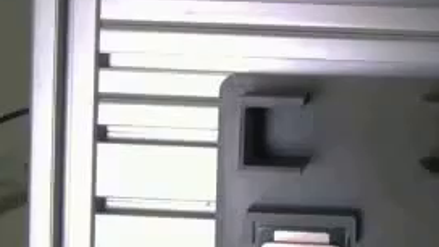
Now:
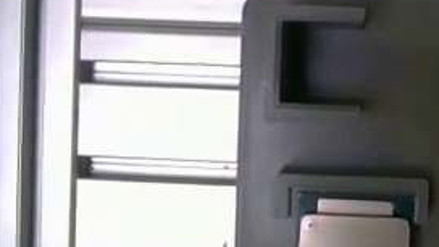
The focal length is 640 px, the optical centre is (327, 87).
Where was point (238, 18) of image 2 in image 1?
[216, 94]
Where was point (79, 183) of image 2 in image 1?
[97, 217]
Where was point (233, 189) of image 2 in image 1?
[212, 222]
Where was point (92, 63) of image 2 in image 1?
[106, 127]
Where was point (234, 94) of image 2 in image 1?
[214, 150]
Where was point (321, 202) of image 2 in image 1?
[277, 233]
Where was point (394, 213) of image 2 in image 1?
[330, 242]
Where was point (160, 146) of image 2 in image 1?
[158, 189]
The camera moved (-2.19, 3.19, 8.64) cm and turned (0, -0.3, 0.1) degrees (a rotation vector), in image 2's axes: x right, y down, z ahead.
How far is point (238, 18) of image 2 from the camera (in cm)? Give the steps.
Match in image 1: (216, 94)
Lens distortion: small
Corrected for the turn = (216, 94) rotated by (0, 0.3, -0.1) degrees = (219, 94)
Parallax in y = 94 - 18 = 76 px
Pixels from centre = 94 - 87 = 7 px
Depth = (focal length × move down - pixels from centre × move ahead) / parallax = (640 × 3.19 - 7 × 8.64) / 76 = (2041.6 - 60.48) / 76 = 1981.12 / 76 = 26.1 cm
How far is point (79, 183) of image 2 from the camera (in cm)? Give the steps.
Match in image 1: (97, 217)
Lens distortion: small
Corrected for the turn = (97, 217) rotated by (0, 0.3, -0.1) degrees = (101, 217)
Parallax in y = 217 - 183 = 34 px
Pixels from centre = 217 - 87 = 130 px
Depth = (focal length × move down - pixels from centre × move ahead) / parallax = (640 × 3.19 - 130 × 8.64) / 34 = (2041.6 - 1123.2) / 34 = 918.4 / 34 = 27.0 cm
